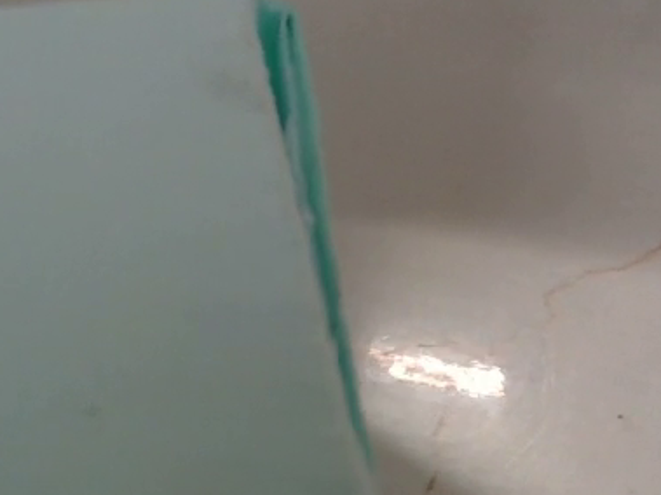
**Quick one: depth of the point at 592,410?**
About 5.4 inches from the camera.

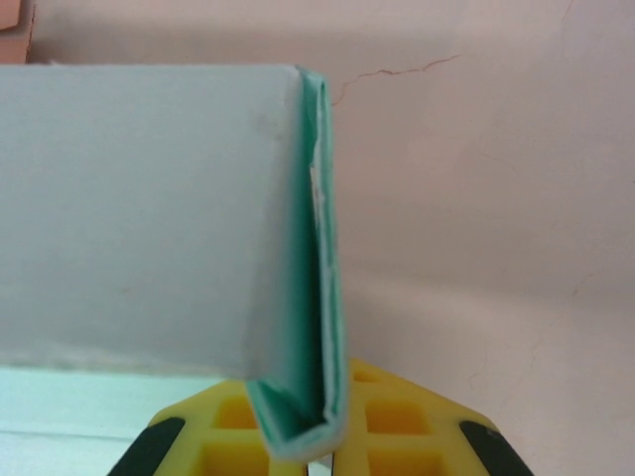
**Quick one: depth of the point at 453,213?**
About 8.6 inches from the camera.

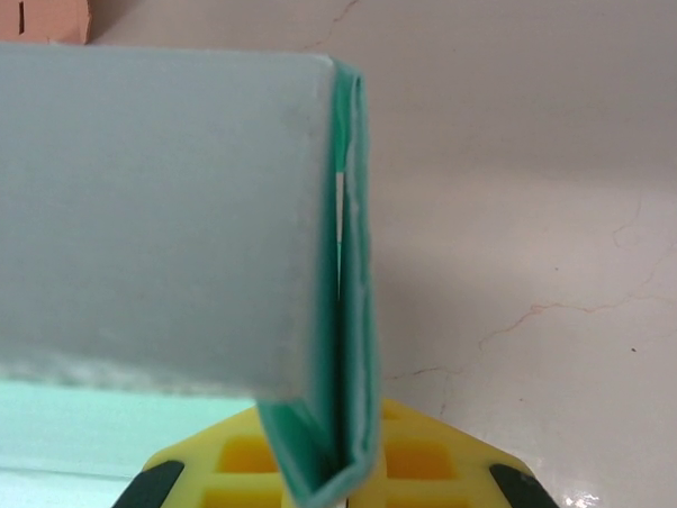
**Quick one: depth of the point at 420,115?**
About 8.0 inches from the camera.

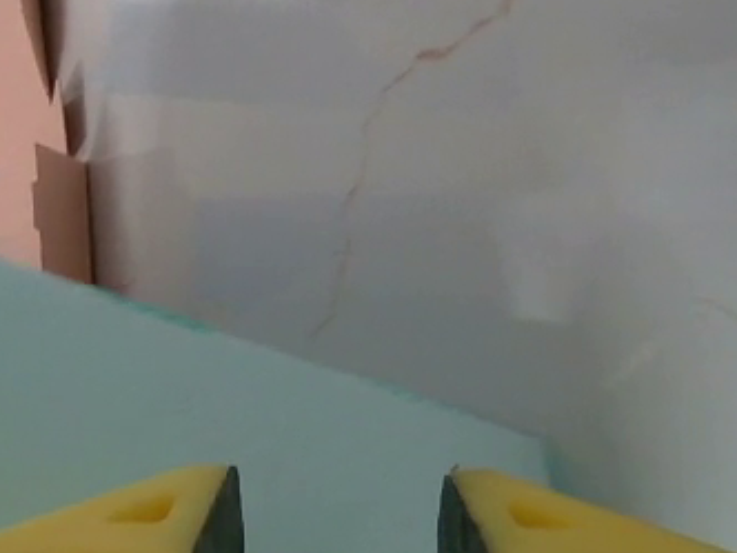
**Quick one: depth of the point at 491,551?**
About 2.9 inches from the camera.

